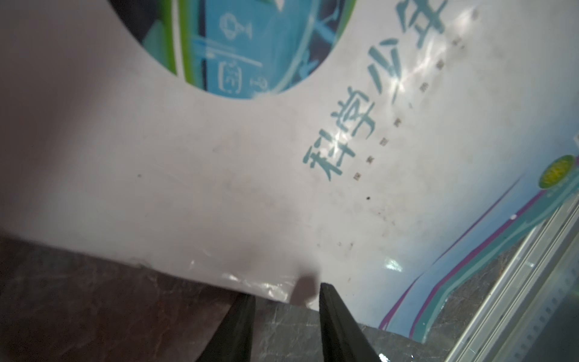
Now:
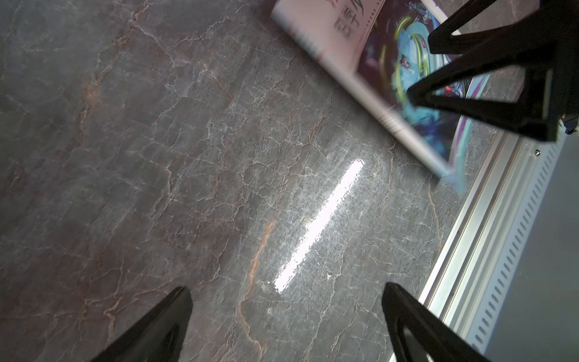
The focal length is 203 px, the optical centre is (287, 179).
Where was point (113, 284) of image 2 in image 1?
out of view
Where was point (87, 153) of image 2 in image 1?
out of view
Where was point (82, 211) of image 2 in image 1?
out of view
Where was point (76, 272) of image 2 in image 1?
out of view
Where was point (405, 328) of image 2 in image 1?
on the gripper
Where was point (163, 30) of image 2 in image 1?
out of view
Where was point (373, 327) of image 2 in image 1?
out of view
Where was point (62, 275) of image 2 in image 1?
out of view
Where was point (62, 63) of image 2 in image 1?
out of view
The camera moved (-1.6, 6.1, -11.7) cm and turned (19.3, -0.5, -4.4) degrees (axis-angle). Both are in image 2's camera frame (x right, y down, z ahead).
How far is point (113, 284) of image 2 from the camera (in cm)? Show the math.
In image 1: out of view, so can't triangulate
Estimated depth ≈ 15.0 cm
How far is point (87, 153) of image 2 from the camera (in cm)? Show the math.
In image 1: out of view, so can't triangulate
Estimated depth ≈ 15.0 cm
